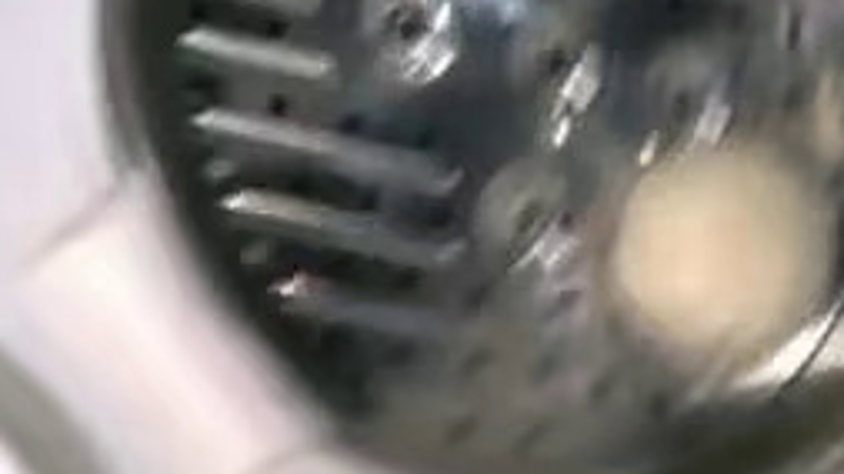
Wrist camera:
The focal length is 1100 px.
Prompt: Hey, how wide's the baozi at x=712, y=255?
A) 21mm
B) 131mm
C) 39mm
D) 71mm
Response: D

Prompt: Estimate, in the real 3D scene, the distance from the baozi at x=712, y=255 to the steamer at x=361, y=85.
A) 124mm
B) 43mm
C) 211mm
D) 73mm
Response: A

